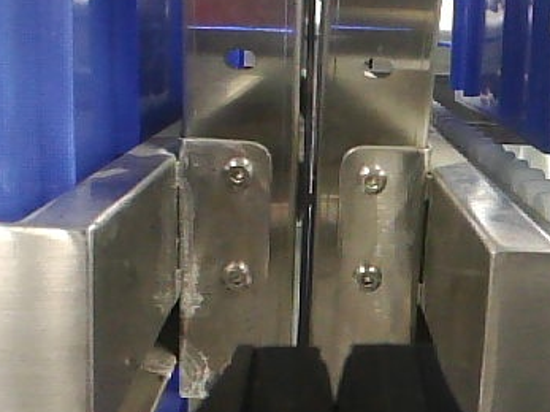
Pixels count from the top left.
depth from camera for the upright steel posts near [309, 65]
(in centimeters) Round it. roughly 31 cm
What's the camera depth reading for the surface at [479, 331]? (in centimeters) Round it. roughly 24 cm
So which is further, the surface at [390, 127] or the surface at [509, 271]? the surface at [390, 127]
Tell me: the surface at [251, 316] or the surface at [53, 157], which is nearer the camera? the surface at [53, 157]
Give me the depth of the surface at [511, 409]. (in centimeters) Round it. roughly 23 cm
Estimate the distance from the camera to the surface at [105, 320]. (in centimeters) Round it. roughly 24 cm
Q: distance between the upright steel posts near [309, 65] and the surface at [390, 127]? (in centimeters) Round it. roughly 4 cm
